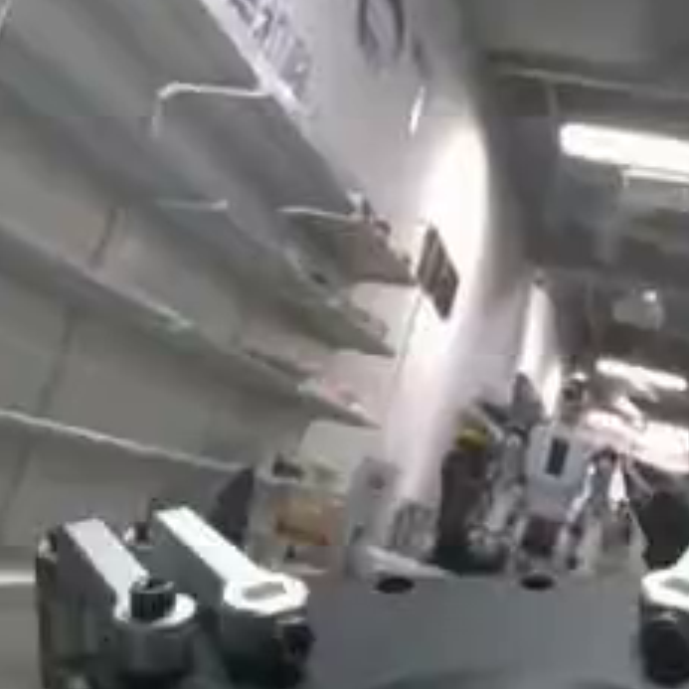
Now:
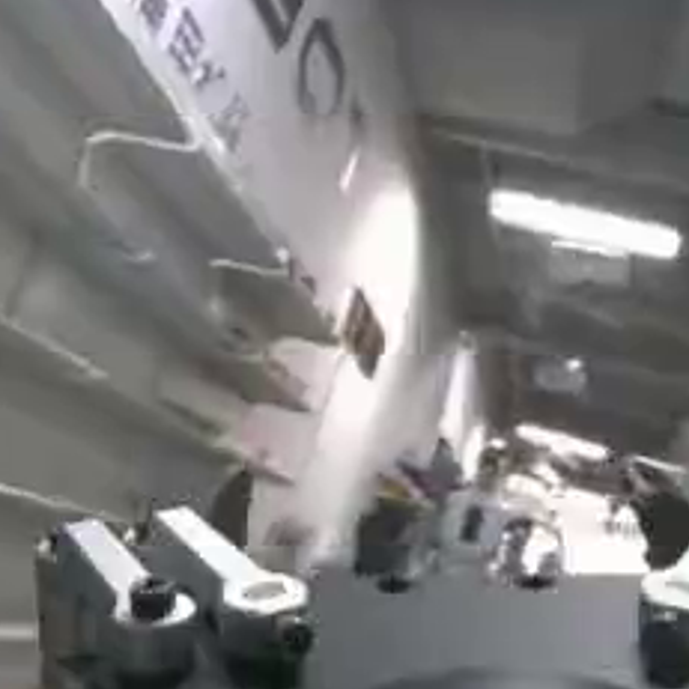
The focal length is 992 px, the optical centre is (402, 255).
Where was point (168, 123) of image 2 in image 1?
[236, 72]
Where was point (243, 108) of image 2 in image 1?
[306, 53]
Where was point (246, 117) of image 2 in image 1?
[310, 62]
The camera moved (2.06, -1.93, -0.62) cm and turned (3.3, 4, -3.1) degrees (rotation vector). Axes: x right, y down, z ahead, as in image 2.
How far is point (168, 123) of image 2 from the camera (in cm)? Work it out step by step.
Same point in image 1: (236, 72)
Lens distortion: small
Without the rotation = (236, 72) rotated by (-3.3, -4, 3.1) degrees = (174, 118)
Disparity in x = 174 - 168 = 6 px, too small to triangulate
Depth by eye: about 268.2 cm
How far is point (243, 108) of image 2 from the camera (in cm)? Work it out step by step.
Same point in image 1: (306, 53)
Lens distortion: small
Without the rotation = (306, 53) rotated by (-3.3, -4, 3.1) degrees = (246, 104)
Disparity in y = 104 - 108 = -4 px, too small to triangulate
Depth by eye: about 411.7 cm
